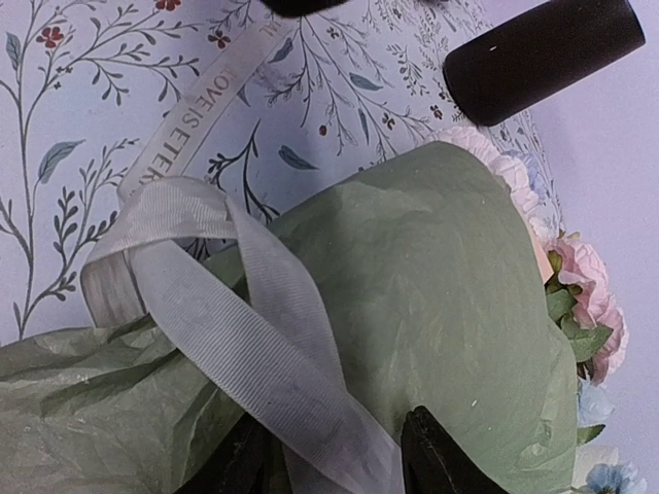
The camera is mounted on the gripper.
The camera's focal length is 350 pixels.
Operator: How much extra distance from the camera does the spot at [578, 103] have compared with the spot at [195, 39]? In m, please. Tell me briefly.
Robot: Close to 0.266 m.
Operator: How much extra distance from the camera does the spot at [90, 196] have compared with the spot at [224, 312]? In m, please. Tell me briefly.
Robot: Close to 0.040 m.
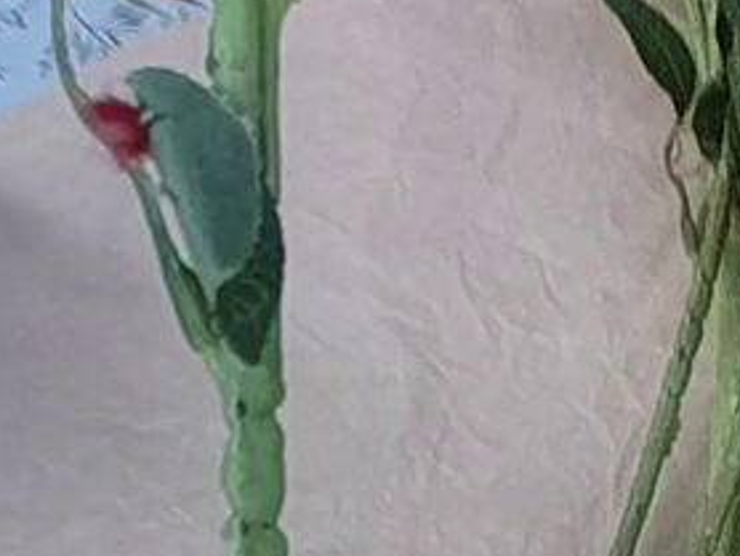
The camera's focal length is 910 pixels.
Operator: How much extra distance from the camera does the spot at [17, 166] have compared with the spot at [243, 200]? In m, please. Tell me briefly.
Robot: Close to 0.211 m.
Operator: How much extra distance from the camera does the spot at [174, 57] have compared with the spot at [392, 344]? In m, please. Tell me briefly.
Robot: Close to 0.078 m.
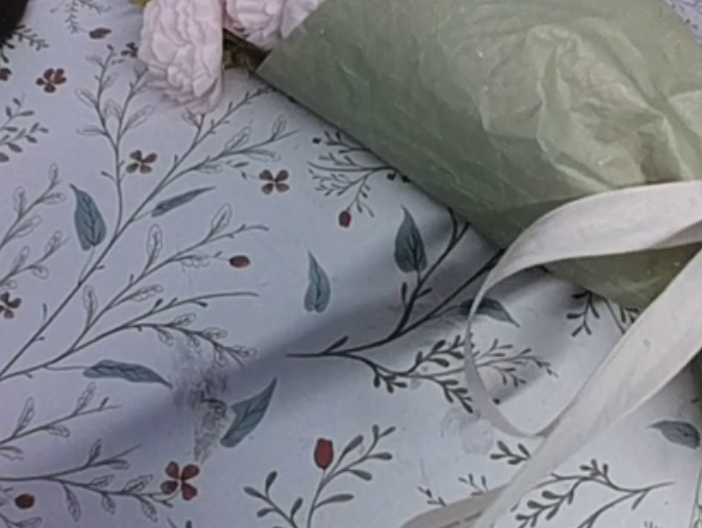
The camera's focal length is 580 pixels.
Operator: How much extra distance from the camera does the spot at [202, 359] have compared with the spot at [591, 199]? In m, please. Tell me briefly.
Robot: Close to 0.032 m.
